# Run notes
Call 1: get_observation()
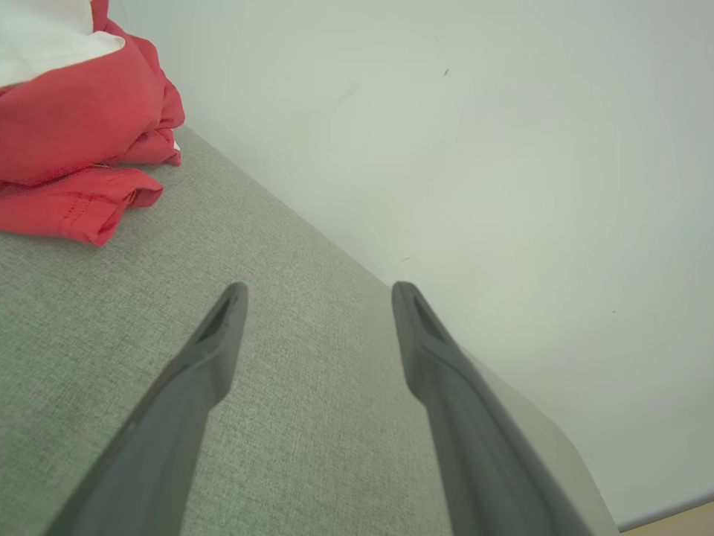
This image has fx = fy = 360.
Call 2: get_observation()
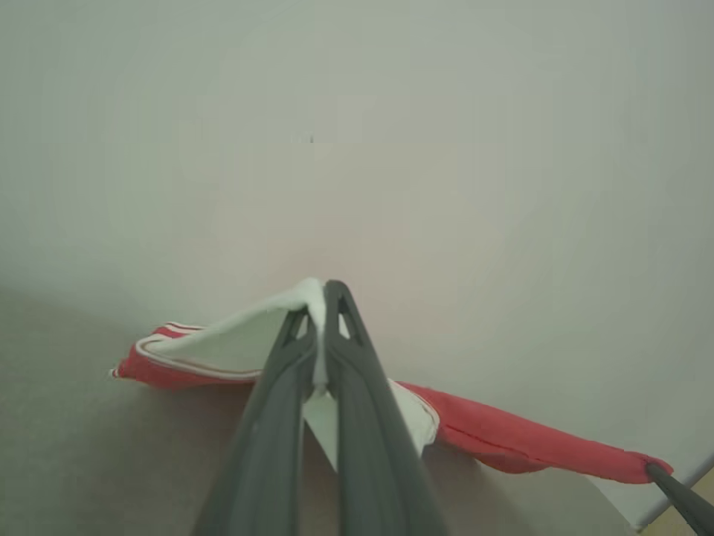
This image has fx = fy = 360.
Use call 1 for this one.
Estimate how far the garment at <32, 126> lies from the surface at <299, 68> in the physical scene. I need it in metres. 0.43
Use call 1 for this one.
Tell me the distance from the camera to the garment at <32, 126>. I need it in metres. 0.16
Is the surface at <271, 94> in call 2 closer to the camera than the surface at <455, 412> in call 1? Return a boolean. False
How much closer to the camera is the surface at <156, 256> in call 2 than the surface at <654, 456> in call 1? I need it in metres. 0.53
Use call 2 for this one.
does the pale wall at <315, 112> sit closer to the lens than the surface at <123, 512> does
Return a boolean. False
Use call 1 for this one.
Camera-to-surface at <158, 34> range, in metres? 0.49
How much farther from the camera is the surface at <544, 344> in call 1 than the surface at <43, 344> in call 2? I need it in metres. 0.52
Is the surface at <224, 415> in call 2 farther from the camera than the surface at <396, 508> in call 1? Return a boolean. True
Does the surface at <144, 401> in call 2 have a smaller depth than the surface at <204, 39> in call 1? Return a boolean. True
